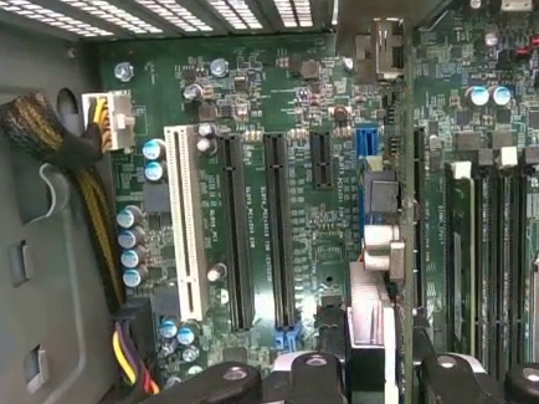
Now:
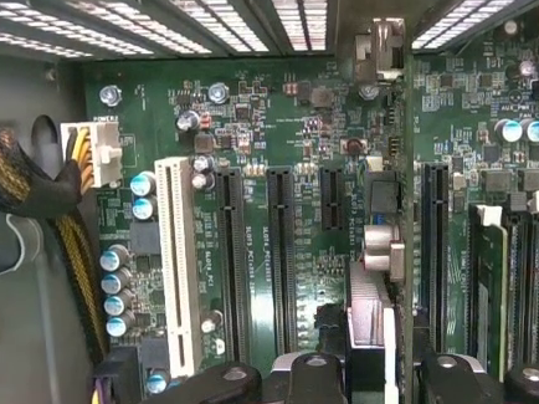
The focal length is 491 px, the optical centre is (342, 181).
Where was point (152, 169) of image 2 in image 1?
[161, 136]
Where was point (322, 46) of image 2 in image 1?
[309, 22]
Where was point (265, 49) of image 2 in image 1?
[259, 25]
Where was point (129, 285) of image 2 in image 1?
[143, 241]
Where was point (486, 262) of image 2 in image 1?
[458, 212]
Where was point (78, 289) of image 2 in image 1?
[98, 244]
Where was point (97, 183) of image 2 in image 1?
[114, 146]
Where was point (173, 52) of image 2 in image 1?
[178, 30]
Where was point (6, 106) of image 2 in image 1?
[36, 77]
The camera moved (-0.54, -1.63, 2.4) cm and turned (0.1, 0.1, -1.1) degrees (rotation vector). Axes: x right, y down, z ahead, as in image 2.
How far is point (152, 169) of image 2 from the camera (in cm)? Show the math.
Match in image 1: (161, 136)
Lens distortion: small
Without the rotation = (161, 136) rotated by (-0.1, -0.1, 1.1) degrees = (161, 133)
Disparity in y = 133 − 169 = -36 px
Pixels from centre = 133 − 181 = -48 px
Depth = (focal length × move down − pixels from centre × move ahead) / disparity = (491 × (-1.63) − (-48) × 2.4) / (-36) = (-800.33 − (-115.2)) / (-36) = -685.13 / (-36) = 19.0 cm
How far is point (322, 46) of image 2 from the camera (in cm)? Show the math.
Match in image 1: (309, 22)
Lens distortion: small
Without the rotation = (309, 22) rotated by (-0.1, -0.1, 1.1) degrees = (311, 22)
Disparity in y = 22 − 46 = -24 px
Pixels from centre = 22 − 181 = -159 px
Depth = (focal length × move down − pixels from centre × move ahead) / disparity = (491 × (-1.63) − (-159) × 2.4) / (-24) = (-800.33 − (-381.6)) / (-24) = -418.73 / (-24) = 17.4 cm
